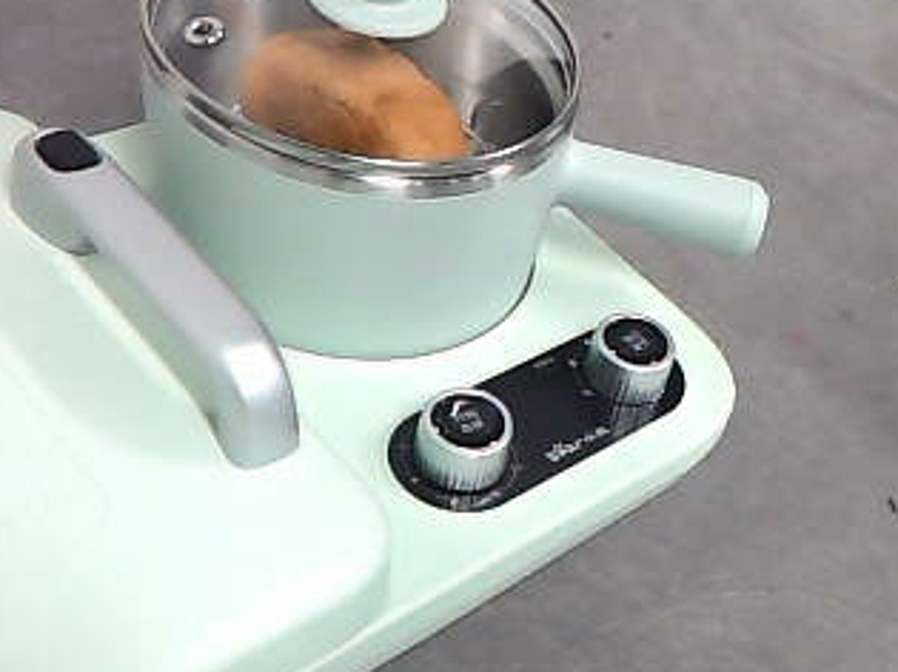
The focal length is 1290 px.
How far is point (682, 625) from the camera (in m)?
0.51
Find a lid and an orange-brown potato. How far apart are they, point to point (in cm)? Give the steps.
Lid: pixel (403, 24), depth ≈ 44.6 cm
Orange-brown potato: pixel (326, 86), depth ≈ 45.6 cm
Offset across the image ≈ 3.4 cm
Depth offset = 45.6 - 44.6 = 1.0 cm
Straight-line distance = sqrt(offset across the image^2 + depth offset^2) = sqrt(3.4^2 + 1.0^2) = 3.5 cm
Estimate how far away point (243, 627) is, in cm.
36.2
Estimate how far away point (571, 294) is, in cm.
53.9
